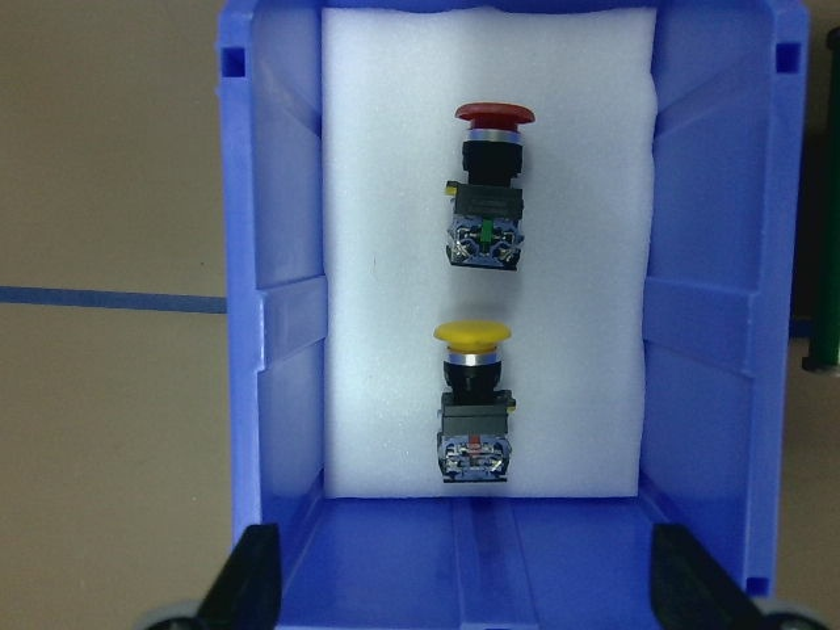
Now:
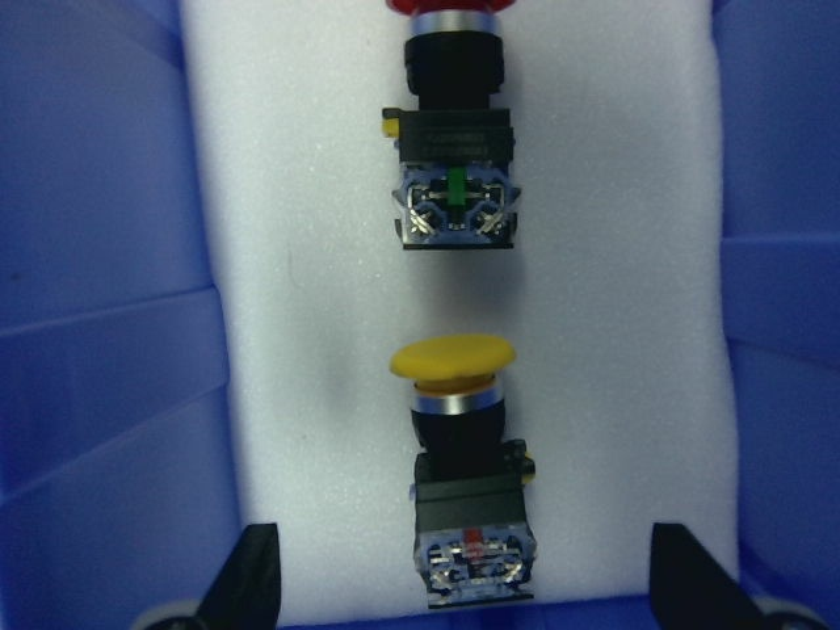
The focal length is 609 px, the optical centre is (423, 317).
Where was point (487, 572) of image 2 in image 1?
[481, 463]
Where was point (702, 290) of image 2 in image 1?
[631, 307]
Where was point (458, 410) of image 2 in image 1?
[474, 363]
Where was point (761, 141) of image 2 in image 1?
[669, 222]
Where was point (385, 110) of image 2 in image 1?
[449, 182]
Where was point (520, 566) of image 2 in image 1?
[500, 462]
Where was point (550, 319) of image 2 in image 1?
[534, 316]
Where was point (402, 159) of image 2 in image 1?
[456, 212]
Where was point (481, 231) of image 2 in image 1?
[498, 259]
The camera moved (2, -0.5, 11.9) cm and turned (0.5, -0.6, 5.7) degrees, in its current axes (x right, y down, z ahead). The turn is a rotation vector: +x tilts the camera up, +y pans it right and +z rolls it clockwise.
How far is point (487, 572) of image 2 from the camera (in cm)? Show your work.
Match in image 1: (481, 463)
Lens distortion: small
Without the rotation = (481, 463) rotated by (-0.5, 0.6, -5.7) degrees = (502, 462)
Disparity in y = 462 − 572 = -110 px
Pixels from centre = 462 − 317 = 145 px
Depth = (focal length × move down − pixels from centre × move ahead) / disparity = (609 × (-0.5) − 145 × 11.9) / (-110) = (-304.5 − 1725.5) / (-110) = -2030 / (-110) = 18.5 cm
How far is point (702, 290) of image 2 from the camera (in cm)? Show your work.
Match in image 1: (631, 307)
Lens distortion: small
Without the rotation = (631, 307) rotated by (-0.5, 0.6, -5.7) degrees = (636, 291)
Disparity in x = 636 − 702 = -66 px
Pixels from centre = 636 − 423 = 213 px
Depth = (focal length × move right − pixels from centre × move ahead) / disparity = (609 × 2 − 213 × 11.9) / (-66) = (1218 − 2534.7) / (-66) = -1316.7 / (-66) = 19.9 cm
